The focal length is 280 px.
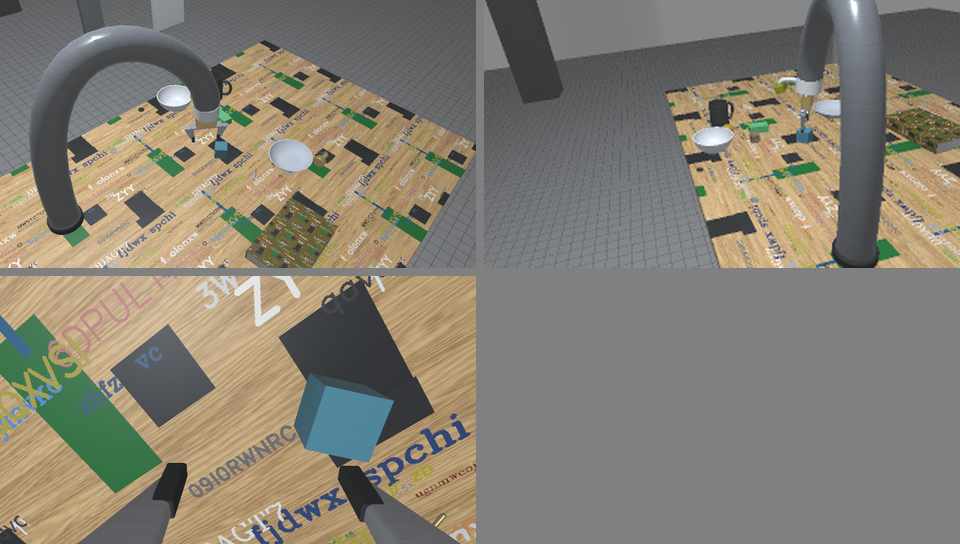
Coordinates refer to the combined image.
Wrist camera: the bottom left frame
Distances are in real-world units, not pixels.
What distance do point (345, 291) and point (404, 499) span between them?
16.6 centimetres

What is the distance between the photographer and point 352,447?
0.165 meters

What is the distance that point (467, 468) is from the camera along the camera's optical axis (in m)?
0.212

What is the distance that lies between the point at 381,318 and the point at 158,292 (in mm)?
145

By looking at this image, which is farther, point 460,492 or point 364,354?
point 460,492

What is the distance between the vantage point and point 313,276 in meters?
0.173

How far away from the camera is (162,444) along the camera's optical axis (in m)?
0.210

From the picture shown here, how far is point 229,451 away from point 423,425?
5.59 inches

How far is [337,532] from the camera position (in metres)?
0.232

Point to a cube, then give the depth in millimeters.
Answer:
[340,418], 159 millimeters

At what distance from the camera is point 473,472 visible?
8.38 inches

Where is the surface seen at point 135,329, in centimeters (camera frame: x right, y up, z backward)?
(-6.8, 5.3, -18.5)

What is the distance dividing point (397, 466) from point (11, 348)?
289mm

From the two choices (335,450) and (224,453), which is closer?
(335,450)

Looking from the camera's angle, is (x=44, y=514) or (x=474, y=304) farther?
(x=44, y=514)

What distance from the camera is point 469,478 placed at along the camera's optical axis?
215mm

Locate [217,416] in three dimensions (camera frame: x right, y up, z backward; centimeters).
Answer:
(-1.5, -0.5, -20.2)

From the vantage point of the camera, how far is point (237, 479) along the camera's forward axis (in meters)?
0.218
